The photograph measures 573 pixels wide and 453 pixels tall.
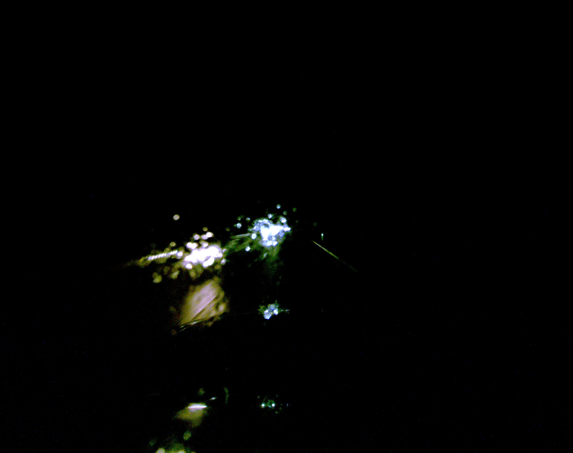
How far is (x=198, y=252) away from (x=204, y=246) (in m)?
0.31

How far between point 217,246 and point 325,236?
16660 millimetres

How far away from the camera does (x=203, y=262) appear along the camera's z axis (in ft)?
26.2

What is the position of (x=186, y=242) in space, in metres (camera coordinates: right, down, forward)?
(-3.89, 0.62, 8.03)

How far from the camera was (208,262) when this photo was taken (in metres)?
8.04

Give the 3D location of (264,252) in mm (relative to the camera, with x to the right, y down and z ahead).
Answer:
(-1547, 1593, 12731)

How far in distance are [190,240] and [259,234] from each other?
1027 inches

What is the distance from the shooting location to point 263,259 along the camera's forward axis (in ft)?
33.1

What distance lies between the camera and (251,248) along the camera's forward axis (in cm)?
1549

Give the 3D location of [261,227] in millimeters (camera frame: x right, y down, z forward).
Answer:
(-4577, 434, 34075)

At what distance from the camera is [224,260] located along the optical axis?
9.05 meters

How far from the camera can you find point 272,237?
113ft

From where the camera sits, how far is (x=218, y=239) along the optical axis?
8.94 metres

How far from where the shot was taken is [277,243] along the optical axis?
19405 millimetres

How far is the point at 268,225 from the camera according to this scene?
34.5 m
